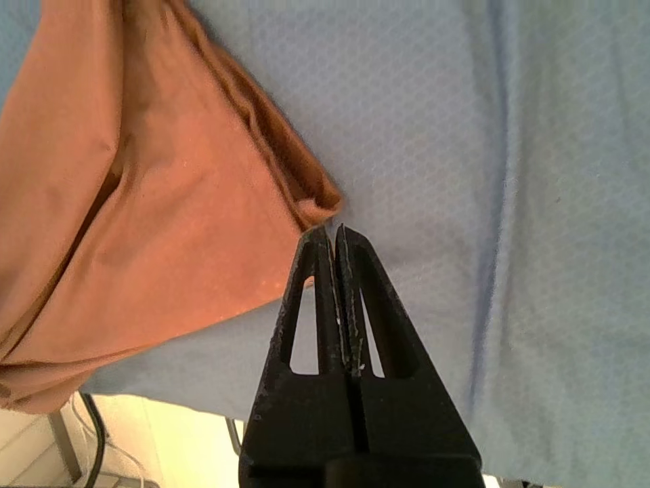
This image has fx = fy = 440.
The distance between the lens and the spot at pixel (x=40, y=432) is 57.5 inches.
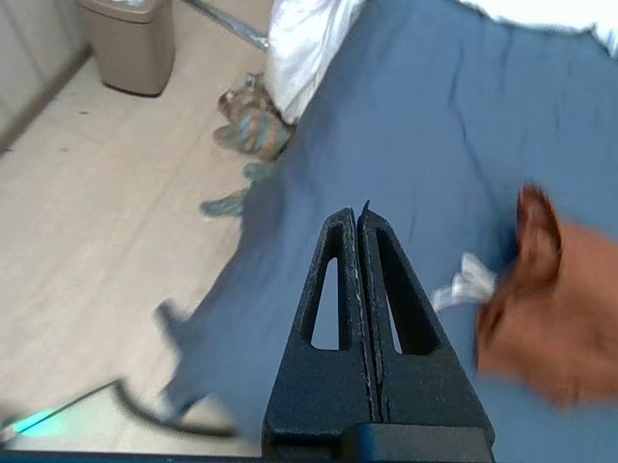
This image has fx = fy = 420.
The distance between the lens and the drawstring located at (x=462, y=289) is 21.0 inches.
